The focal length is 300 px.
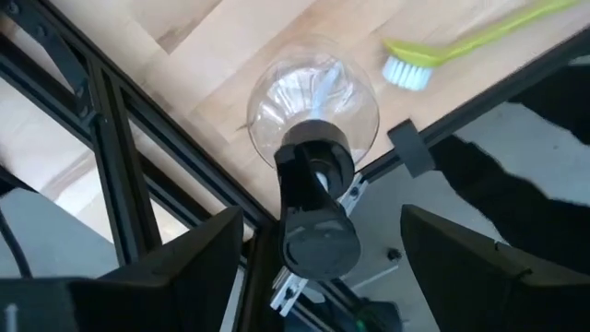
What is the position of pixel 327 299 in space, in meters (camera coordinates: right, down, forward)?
(0.040, 0.169, 0.387)

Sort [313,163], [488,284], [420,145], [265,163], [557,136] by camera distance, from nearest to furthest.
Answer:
[488,284] → [313,163] → [420,145] → [265,163] → [557,136]

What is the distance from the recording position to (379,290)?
1.580m

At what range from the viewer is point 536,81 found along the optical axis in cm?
26.2

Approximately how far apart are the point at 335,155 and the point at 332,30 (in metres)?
0.170

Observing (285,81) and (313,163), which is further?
(285,81)

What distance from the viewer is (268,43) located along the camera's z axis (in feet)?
0.825

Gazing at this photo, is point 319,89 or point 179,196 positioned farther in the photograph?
point 179,196

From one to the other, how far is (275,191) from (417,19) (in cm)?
20.8

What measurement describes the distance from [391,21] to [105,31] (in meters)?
0.238

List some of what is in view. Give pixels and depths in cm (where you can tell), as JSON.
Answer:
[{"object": "small clear bottle", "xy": [313, 116]}, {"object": "black frame rails", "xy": [110, 158], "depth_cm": 20.9}]

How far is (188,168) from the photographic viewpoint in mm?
289

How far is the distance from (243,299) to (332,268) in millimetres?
191

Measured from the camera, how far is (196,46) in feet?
0.831

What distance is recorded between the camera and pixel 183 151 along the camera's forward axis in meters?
0.282

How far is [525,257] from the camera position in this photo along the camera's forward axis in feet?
0.220

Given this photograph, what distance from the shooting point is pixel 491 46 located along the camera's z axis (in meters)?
0.250

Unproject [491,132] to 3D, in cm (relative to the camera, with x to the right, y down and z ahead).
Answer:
(73.7, -13.9, 112.1)
